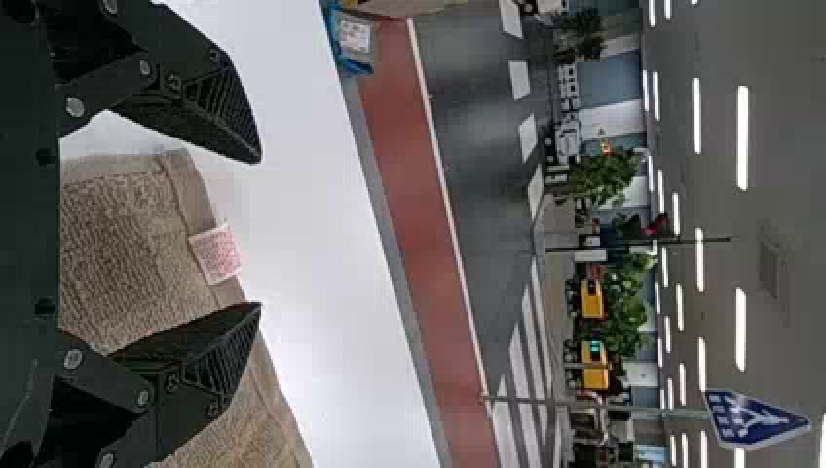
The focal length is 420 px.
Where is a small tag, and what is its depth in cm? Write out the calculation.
Location: (213, 242)
Opposite edges: (208, 231), (226, 277)
Span in the image = sqrt((226 - 208)^2 + (277 - 231)^2) = 49 px
Real span ≈ 2.5 cm
Depth = focal length * real span / span in the image = 420 * 2.5 / 49 = 21.4 cm
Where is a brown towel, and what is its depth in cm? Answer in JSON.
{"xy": [135, 207], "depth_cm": 18.3}
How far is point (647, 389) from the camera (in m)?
11.75
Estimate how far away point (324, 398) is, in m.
0.30
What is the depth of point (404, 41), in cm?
258.5
